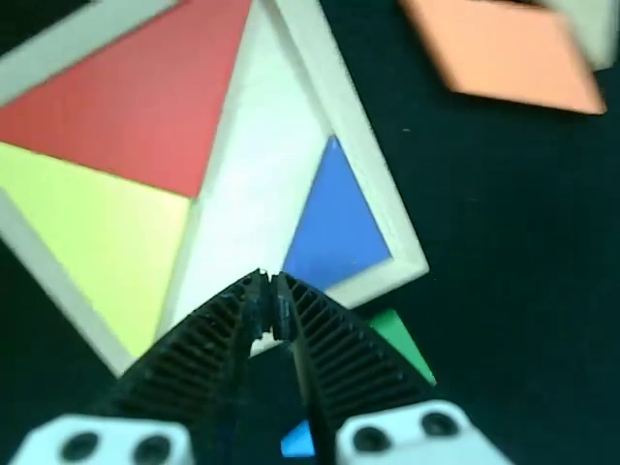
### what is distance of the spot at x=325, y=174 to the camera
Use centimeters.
Somewhere near 15.0 cm.

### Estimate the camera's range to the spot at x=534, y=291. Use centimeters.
I'd estimate 17.7 cm.

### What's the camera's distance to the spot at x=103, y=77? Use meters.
Around 0.132 m.

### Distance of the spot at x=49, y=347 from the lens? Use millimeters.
I'd estimate 163 mm.

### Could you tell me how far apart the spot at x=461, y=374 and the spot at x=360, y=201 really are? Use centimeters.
~9.1 cm

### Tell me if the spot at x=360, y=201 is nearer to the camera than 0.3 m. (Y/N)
Y

